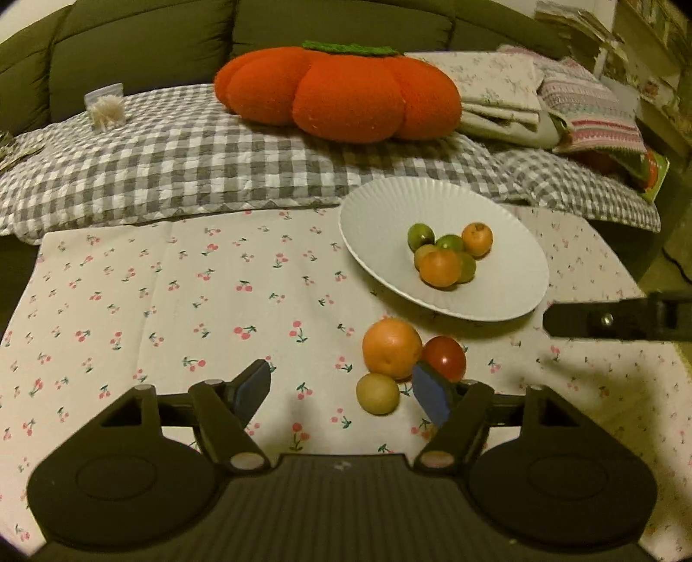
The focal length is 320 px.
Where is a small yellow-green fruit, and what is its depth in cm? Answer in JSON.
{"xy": [377, 394], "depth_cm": 19.3}
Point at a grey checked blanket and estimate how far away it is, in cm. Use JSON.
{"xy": [173, 160], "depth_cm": 31.2}
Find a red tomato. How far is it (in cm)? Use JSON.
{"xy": [446, 357], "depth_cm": 20.8}
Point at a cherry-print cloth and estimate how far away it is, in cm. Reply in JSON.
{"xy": [173, 303], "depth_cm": 24.8}
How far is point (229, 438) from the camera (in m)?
0.069
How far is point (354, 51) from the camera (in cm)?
34.6
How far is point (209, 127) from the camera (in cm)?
35.2
